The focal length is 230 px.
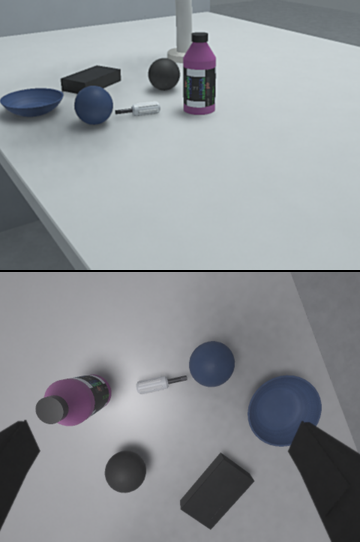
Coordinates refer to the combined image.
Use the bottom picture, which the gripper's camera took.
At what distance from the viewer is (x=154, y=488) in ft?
1.374

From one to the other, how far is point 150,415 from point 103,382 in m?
0.095

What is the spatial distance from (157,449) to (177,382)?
0.399 ft

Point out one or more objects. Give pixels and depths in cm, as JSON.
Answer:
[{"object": "screwdriver", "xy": [157, 384], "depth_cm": 35.9}, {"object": "bottle", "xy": [74, 400], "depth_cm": 26.4}, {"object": "bowl", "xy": [282, 409], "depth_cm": 39.2}, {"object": "box", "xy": [216, 491], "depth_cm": 39.2}, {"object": "ball", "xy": [212, 363], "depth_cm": 31.1}]

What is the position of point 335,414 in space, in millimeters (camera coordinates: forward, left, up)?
(400, -260, -12)

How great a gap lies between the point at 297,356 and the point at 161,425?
0.809ft

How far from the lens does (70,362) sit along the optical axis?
0.369 metres

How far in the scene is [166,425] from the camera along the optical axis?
1.298 ft

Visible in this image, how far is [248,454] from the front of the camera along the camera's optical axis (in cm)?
41.0

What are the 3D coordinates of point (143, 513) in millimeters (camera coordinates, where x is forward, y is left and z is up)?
(428, 68, -198)

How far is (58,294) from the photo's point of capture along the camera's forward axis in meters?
0.348

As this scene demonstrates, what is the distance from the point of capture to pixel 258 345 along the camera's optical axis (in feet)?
1.226

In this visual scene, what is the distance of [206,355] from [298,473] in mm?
278

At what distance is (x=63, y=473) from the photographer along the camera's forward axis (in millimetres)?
408

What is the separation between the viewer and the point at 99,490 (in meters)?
0.417

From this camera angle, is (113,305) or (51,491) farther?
(51,491)
